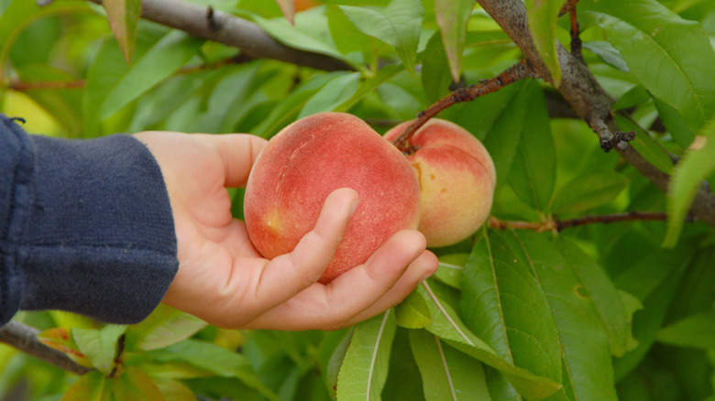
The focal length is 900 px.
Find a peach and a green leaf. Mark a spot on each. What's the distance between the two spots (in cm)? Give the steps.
Peach: pixel (323, 173), depth ≈ 33.0 cm
Green leaf: pixel (509, 308), depth ≈ 36.9 cm
Gap across the image ≈ 9.2 cm
Depth gap = 36.9 − 33.0 = 3.9 cm
Total distance = √(gap across the image² + depth gap²) = √(9.2² + 3.9²) = 10.0 cm
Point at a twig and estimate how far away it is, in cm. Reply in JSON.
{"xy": [579, 221], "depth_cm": 44.7}
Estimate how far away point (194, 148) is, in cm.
37.2
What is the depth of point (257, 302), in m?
0.332
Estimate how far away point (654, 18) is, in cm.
34.8
